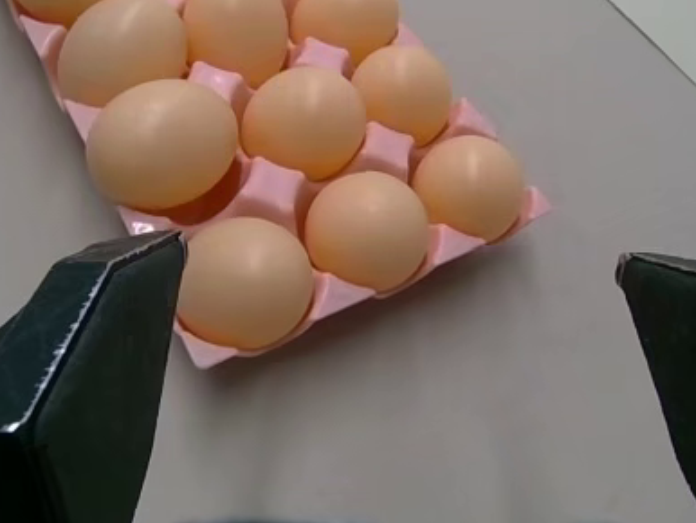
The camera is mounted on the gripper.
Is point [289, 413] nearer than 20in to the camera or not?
Yes.

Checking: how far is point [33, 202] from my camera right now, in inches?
9.7in.

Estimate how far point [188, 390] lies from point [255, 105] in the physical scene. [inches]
3.8in.

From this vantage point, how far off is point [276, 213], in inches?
8.8in.

